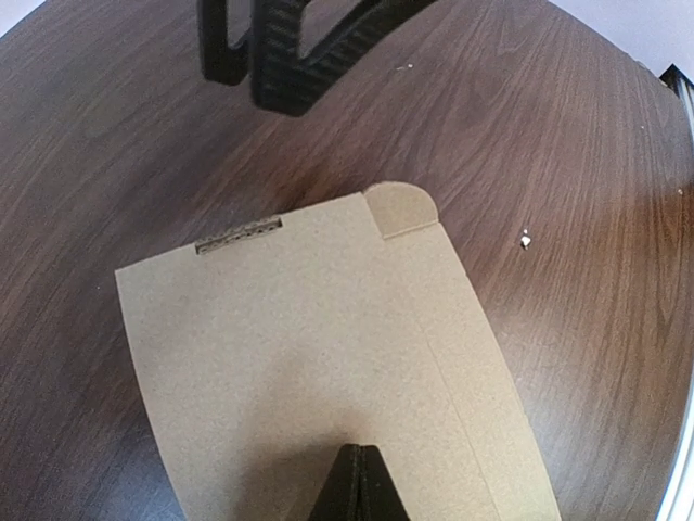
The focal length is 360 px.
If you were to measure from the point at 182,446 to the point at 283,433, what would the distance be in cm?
4.3

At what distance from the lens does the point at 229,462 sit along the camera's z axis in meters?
0.127

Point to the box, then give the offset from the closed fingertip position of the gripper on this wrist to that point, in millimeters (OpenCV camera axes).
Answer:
[304, 358], offset (-23, -17, 54)

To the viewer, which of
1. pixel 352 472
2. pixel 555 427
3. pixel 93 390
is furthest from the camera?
pixel 555 427

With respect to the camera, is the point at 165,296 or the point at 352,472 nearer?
the point at 352,472

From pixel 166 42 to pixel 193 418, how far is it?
0.772ft

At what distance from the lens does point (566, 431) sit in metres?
0.155

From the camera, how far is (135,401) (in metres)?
0.130

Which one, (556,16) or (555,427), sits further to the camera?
(556,16)

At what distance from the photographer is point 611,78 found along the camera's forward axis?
0.285m

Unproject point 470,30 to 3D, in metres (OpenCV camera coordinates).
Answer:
(0.096, -0.203, 0.251)

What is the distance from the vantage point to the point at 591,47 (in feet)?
0.994

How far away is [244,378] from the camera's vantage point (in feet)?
0.461

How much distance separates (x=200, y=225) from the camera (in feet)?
0.526

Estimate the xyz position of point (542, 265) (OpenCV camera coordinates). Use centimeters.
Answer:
(10.3, -0.4, 18.4)

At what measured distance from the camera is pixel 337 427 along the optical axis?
13.9cm

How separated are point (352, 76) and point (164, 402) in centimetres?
20.5

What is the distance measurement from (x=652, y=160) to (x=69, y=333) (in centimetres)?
44.4
